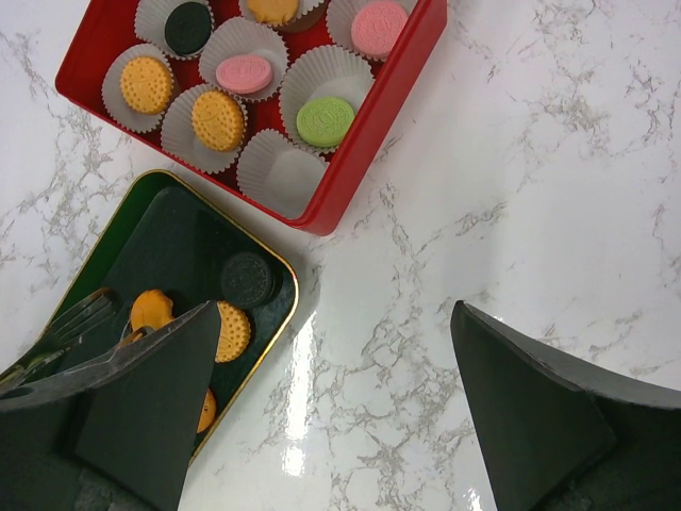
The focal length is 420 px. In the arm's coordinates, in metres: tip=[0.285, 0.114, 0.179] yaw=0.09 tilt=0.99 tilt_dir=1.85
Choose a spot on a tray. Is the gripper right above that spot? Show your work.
Tray: pixel (166, 242)
Spot straight below the gripper: (397, 306)
Error right in the image ≈ -0.199 m
Error up in the image ≈ 0.055 m
Image right, in the arm's axes = (cos(yaw), sin(yaw)) = (cos(0.09), sin(0.09)) = (0.996, 0.090)
Image up, in the arm's axes = (-sin(yaw), cos(yaw)) = (-0.090, 0.996)
Move = error right · image right + error up · image up = -0.199 · (0.996, 0.090) + 0.055 · (-0.090, 0.996) = (-0.203, 0.037) m
New position = tip + move = (0.285, 0.114) + (-0.203, 0.037) = (0.082, 0.151) m
Length of the move = √((-0.203)² + 0.037²) = 0.206 m
Lined up (within 0.02 m)? 0.206 ≥ 0.02, so no
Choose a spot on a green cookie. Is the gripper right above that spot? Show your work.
Green cookie: pixel (325, 117)
Spot straight below the gripper: (397, 306)
Error right in the image ≈ -0.048 m
Error up in the image ≈ 0.141 m
Image right, in the arm's axes = (cos(yaw), sin(yaw)) = (cos(0.09), sin(0.09)) = (0.996, 0.090)
Image up, in the arm's axes = (-sin(yaw), cos(yaw)) = (-0.090, 0.996)
Move = error right · image right + error up · image up = -0.048 · (0.996, 0.090) + 0.141 · (-0.090, 0.996) = (-0.060, 0.136) m
New position = tip + move = (0.285, 0.114) + (-0.060, 0.136) = (0.225, 0.250) m
Length of the move = √((-0.060)² + 0.136²) = 0.149 m
Lined up (within 0.02 m)? 0.149 ≥ 0.02, so no
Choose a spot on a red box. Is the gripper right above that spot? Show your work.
Red box: pixel (104, 34)
Spot straight below the gripper: (397, 306)
Error right in the image ≈ -0.230 m
Error up in the image ≈ 0.225 m
Image right, in the arm's axes = (cos(yaw), sin(yaw)) = (cos(0.09), sin(0.09)) = (0.996, 0.090)
Image up, in the arm's axes = (-sin(yaw), cos(yaw)) = (-0.090, 0.996)
Move = error right · image right + error up · image up = -0.230 · (0.996, 0.090) + 0.225 · (-0.090, 0.996) = (-0.249, 0.203) m
New position = tip + move = (0.285, 0.114) + (-0.249, 0.203) = (0.036, 0.317) m
Length of the move = √((-0.249)² + 0.203²) = 0.321 m
Lined up (within 0.02 m)? 0.321 ≥ 0.02, so no
